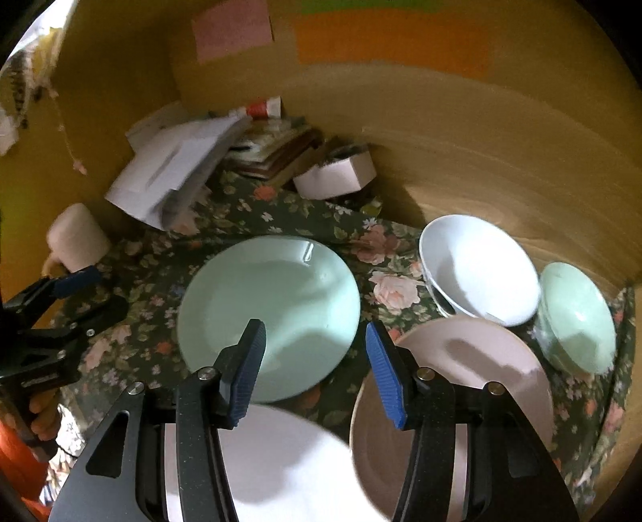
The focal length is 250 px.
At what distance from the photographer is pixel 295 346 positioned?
0.707 ft

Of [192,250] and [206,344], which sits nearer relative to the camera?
[206,344]

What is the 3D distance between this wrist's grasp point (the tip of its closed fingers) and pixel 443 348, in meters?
0.106

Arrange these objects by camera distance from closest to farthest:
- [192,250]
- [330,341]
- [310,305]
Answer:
[330,341] < [310,305] < [192,250]

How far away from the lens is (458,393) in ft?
0.217

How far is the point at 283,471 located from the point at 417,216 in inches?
12.23

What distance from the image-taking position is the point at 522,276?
0.650 feet

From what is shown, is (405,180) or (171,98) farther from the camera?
(171,98)

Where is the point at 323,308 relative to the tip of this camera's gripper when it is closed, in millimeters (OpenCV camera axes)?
(8, 4, 107)

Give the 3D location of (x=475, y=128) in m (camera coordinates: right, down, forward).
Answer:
(0.160, -0.137, 0.180)

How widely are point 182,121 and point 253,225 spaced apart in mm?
290

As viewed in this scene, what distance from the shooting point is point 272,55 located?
0.220m

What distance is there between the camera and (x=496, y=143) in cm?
17.7

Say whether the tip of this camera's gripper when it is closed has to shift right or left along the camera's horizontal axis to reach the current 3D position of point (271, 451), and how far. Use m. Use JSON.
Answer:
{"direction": "left", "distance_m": 0.033}

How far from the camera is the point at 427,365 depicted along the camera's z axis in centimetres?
16.5

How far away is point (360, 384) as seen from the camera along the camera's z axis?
18.5 cm

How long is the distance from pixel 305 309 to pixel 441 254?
0.162m

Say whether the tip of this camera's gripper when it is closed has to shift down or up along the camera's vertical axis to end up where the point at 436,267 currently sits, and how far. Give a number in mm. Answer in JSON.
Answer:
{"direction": "up", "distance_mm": 35}

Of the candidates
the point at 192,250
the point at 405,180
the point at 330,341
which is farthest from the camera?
the point at 192,250

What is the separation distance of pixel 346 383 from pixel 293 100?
0.319 m

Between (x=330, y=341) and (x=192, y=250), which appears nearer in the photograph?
(x=330, y=341)

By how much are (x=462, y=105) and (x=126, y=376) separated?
448 mm

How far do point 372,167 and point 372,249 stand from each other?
0.097 metres

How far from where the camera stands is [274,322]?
0.766 ft

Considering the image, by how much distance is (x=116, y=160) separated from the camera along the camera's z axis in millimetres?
272

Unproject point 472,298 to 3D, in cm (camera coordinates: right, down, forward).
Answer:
(17.2, 3.5, 23.0)

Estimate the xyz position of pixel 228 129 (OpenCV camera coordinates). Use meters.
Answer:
(-0.087, -0.138, 0.214)
